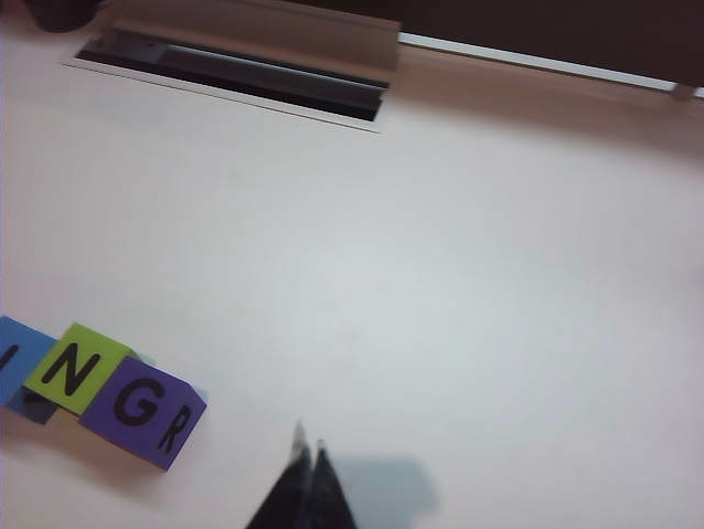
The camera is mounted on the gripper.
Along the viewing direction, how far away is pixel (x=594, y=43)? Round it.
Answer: 52 cm.
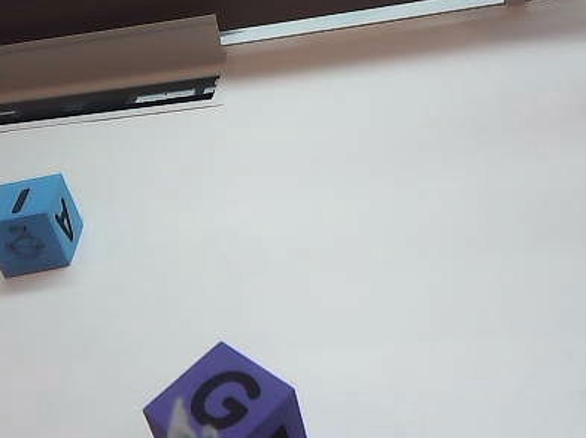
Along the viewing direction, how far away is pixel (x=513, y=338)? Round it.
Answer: 38 cm.
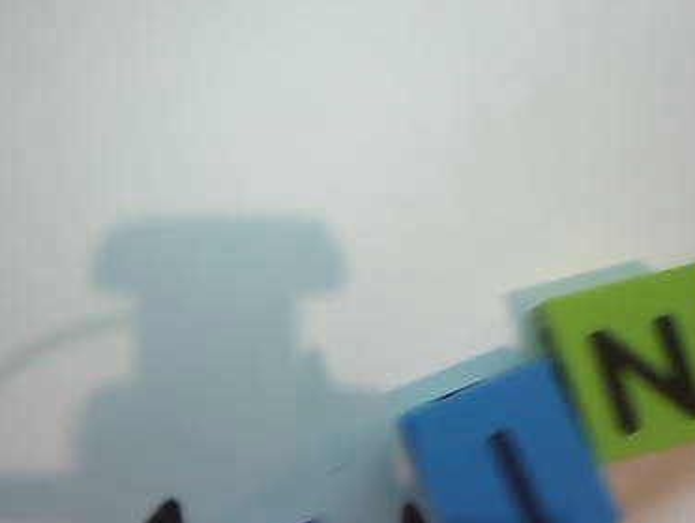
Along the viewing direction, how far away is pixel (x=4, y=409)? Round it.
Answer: 33 cm.
